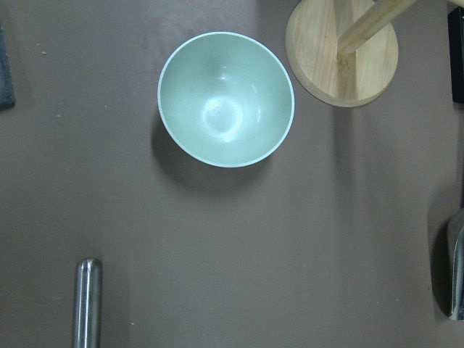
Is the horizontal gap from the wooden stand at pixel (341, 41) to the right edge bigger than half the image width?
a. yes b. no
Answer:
b. no
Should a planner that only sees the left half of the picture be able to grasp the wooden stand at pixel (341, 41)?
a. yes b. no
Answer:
b. no
